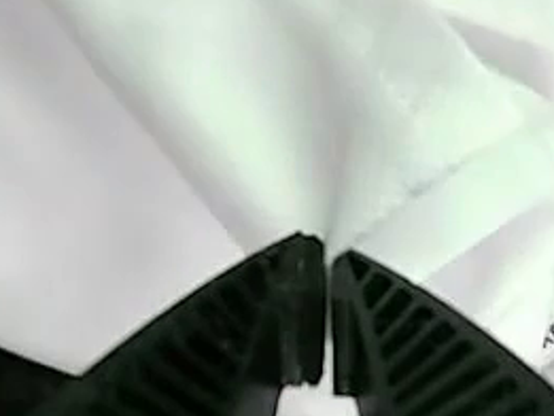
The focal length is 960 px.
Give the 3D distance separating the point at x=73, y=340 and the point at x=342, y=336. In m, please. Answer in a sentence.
It comes to 0.093 m.
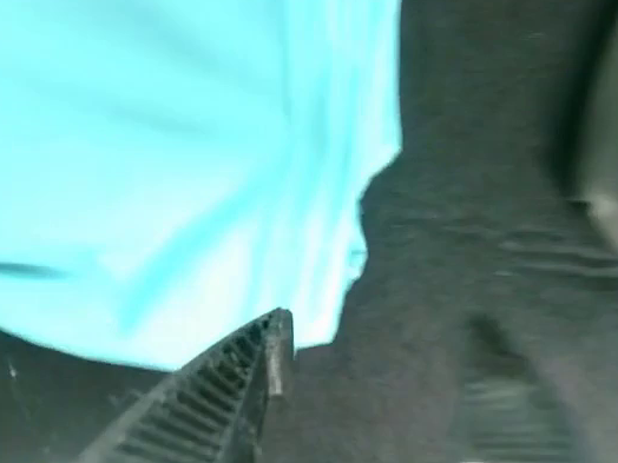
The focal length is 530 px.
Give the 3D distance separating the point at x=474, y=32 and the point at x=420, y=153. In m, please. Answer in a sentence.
It comes to 0.047 m.
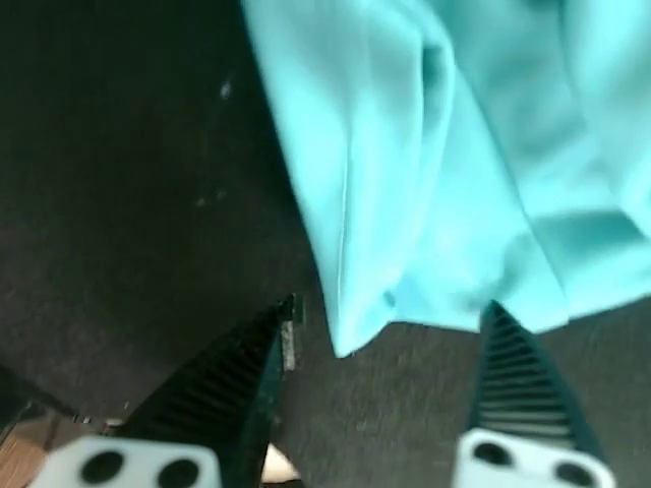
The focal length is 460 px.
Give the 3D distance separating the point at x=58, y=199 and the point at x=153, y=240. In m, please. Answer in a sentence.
It comes to 0.031 m.
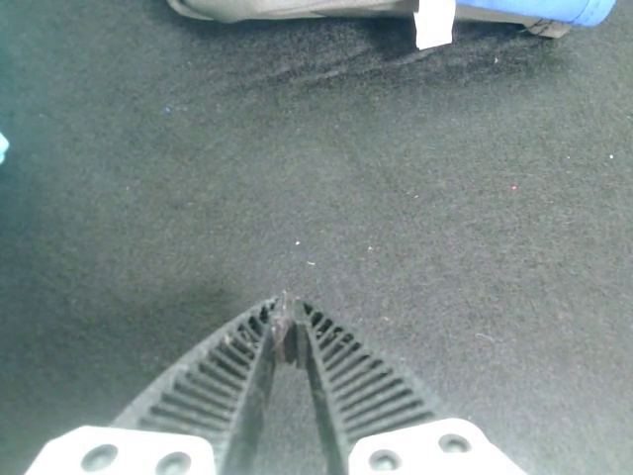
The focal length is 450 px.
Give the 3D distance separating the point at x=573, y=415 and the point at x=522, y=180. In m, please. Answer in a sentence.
It comes to 0.089 m.
